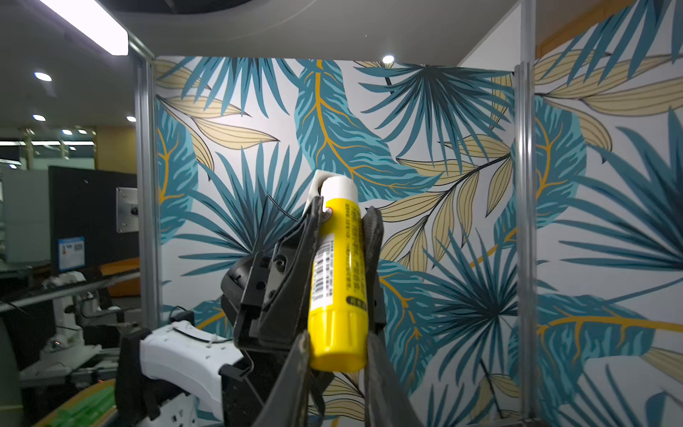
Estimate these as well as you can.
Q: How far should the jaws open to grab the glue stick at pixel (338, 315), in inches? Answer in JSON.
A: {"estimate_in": 0.9}
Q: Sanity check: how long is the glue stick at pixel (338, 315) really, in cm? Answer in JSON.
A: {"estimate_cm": 9.0}
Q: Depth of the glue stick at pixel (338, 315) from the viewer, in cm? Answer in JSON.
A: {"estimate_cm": 8.8}
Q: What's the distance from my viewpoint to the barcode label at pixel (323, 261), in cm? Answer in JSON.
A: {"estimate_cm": 10.4}
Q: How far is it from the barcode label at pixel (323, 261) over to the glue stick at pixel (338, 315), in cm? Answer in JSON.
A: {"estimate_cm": 2.3}
